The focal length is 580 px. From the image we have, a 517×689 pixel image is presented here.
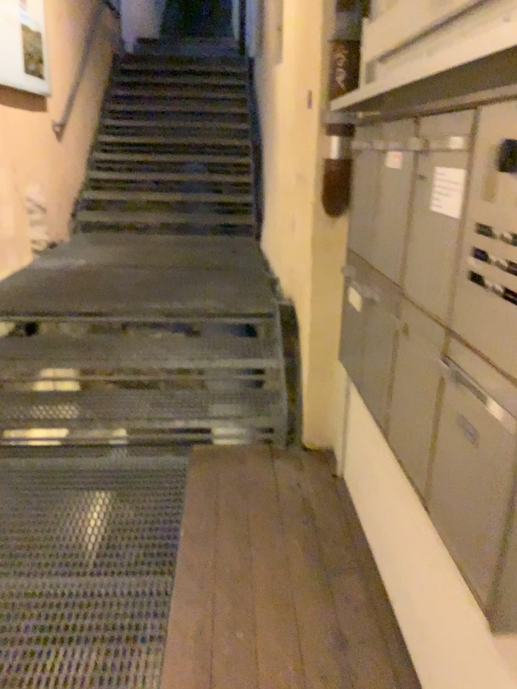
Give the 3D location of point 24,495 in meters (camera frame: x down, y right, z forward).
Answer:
(0.61, -0.90, 2.22)

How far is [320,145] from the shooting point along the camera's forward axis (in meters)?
2.14

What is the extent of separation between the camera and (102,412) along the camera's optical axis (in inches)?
103

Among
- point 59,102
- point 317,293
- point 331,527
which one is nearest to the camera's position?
point 331,527

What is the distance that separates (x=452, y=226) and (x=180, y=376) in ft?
6.10

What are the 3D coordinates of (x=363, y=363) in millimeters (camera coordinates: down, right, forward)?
(80, 320, 1742)

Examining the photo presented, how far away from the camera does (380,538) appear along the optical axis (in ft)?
6.06

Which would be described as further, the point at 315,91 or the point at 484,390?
the point at 315,91

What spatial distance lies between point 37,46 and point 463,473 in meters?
4.26

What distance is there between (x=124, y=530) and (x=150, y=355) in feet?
3.24

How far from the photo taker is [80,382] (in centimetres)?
270

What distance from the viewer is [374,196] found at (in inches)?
63.9

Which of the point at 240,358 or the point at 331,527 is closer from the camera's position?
the point at 331,527

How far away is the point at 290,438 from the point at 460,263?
174 centimetres

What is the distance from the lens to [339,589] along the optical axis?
1.77 meters

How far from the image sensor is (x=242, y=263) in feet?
13.6

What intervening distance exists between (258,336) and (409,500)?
161 cm

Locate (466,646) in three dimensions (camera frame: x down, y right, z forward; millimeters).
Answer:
(635, 428, 1185)

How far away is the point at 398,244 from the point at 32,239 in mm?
3371

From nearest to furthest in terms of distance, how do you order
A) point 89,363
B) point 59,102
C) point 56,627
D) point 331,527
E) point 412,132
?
point 412,132 < point 56,627 < point 331,527 < point 89,363 < point 59,102

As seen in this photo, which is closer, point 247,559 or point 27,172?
point 247,559

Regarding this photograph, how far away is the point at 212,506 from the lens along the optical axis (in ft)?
7.15

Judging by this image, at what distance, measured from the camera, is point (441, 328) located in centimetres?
111
